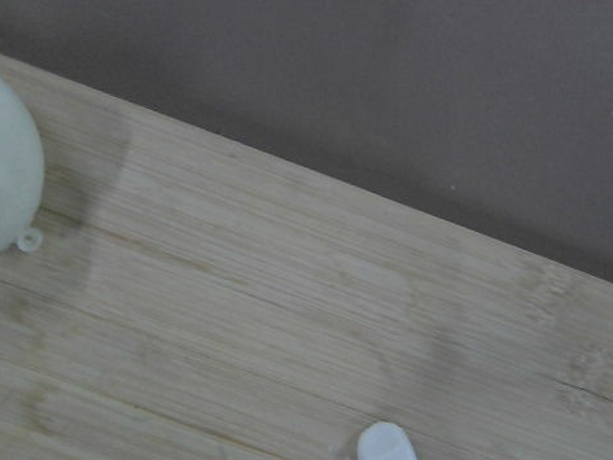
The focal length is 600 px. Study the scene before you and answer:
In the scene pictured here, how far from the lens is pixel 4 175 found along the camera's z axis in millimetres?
159

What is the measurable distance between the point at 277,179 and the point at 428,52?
0.064 meters

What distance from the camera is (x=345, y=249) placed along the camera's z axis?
0.183m

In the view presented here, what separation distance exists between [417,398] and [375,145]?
8.1 cm

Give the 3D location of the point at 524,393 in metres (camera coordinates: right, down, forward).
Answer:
(0.068, 0.051, 0.185)

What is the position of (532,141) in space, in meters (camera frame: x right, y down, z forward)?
(0.073, -0.029, 0.191)

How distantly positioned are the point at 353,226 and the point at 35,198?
89 millimetres

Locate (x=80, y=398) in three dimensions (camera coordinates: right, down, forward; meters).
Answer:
(-0.069, 0.051, 0.190)

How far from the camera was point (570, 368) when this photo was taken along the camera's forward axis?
18.4 cm

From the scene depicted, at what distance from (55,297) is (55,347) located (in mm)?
16

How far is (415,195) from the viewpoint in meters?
0.194

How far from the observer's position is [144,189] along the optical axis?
0.184 meters

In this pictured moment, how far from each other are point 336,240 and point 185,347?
0.056m

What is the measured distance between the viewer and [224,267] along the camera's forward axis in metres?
0.185

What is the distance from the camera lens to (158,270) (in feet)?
0.609

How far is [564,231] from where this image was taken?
0.632 feet

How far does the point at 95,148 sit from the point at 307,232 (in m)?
0.068

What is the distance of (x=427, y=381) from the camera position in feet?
0.609
